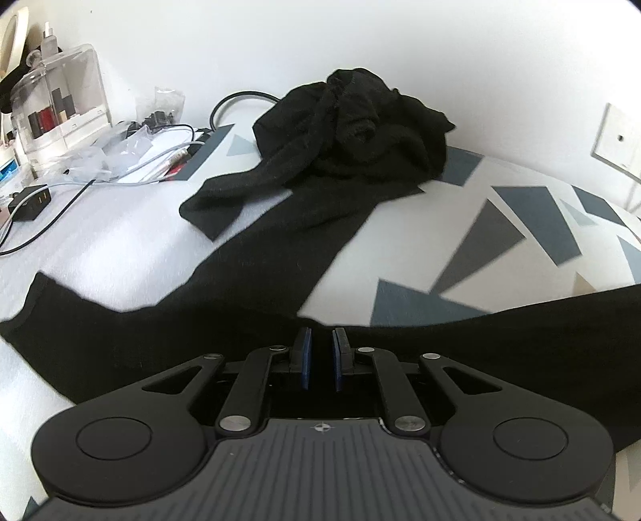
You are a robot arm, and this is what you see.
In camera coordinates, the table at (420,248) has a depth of 23 centimeters.
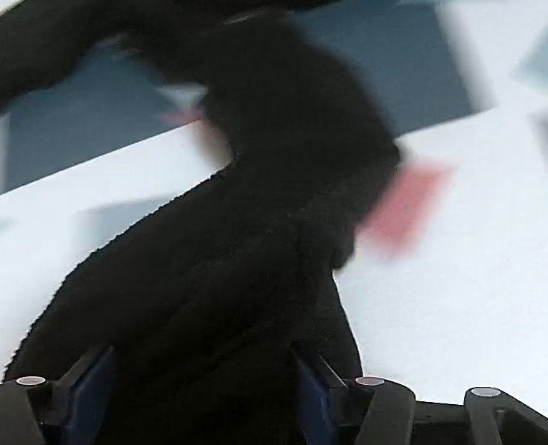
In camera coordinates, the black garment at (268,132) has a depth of 24 centimeters.
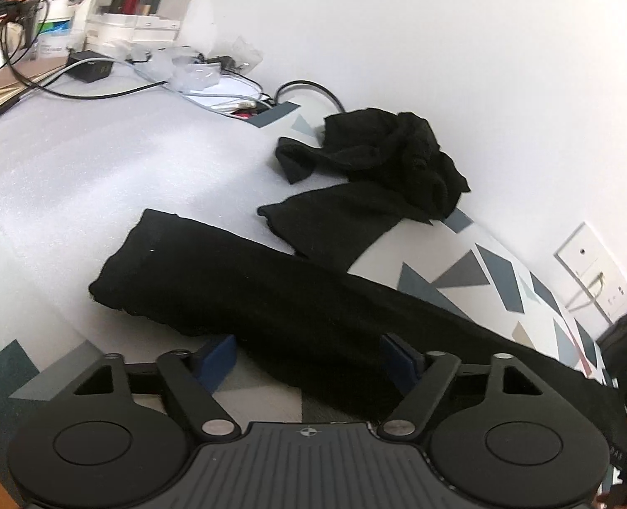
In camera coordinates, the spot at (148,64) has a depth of 38 centimeters.
